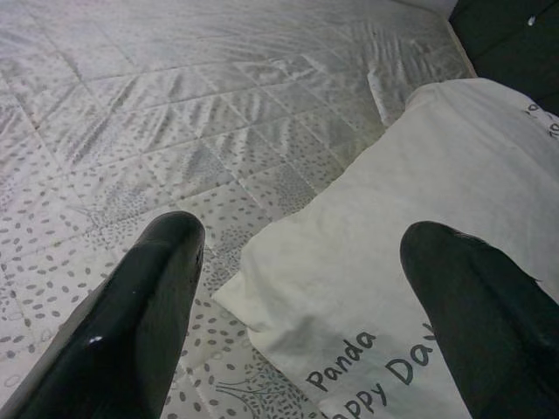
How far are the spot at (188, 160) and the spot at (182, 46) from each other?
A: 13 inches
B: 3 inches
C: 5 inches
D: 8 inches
A: 13 inches
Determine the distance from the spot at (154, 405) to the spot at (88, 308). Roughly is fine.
1 inch.
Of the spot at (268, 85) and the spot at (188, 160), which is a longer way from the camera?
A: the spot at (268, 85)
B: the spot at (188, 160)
A: the spot at (268, 85)
